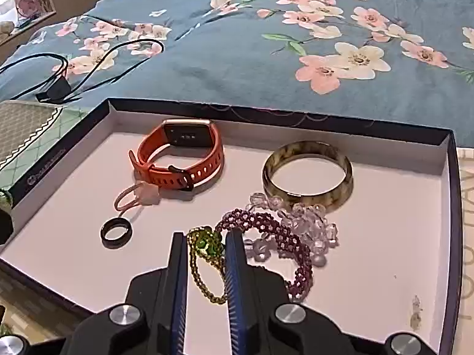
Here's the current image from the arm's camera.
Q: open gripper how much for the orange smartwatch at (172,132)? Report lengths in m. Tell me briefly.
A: Edge to edge, the orange smartwatch at (172,132) spans 0.066 metres.
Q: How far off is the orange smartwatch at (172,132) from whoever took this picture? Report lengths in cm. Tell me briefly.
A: In camera coordinates, the orange smartwatch at (172,132) has a depth of 30.4 centimetres.
